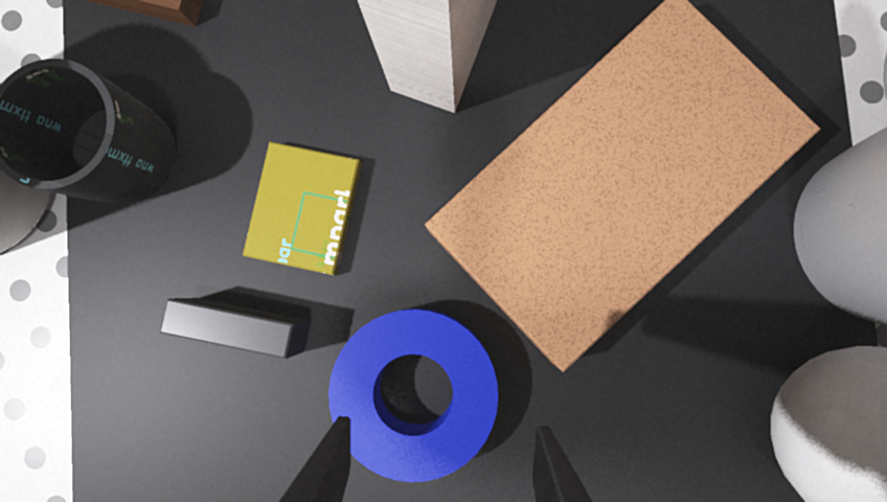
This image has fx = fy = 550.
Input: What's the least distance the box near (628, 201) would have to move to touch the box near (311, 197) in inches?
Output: 1.4 inches
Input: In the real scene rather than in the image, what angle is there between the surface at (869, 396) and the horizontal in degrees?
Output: 50°
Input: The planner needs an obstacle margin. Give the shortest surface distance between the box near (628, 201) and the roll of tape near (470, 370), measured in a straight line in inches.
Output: 0.6 inches
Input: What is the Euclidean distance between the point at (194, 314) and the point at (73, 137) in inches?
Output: 4.0 inches
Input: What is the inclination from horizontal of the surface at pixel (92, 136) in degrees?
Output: 0°
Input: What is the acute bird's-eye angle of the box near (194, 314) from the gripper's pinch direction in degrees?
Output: 9°
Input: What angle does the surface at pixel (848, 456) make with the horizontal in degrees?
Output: 50°
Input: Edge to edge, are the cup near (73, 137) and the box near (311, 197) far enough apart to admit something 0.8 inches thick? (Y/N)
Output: Y
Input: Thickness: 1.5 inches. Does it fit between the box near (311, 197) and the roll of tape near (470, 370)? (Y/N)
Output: N
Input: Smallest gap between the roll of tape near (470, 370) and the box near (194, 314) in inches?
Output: 0.7 inches
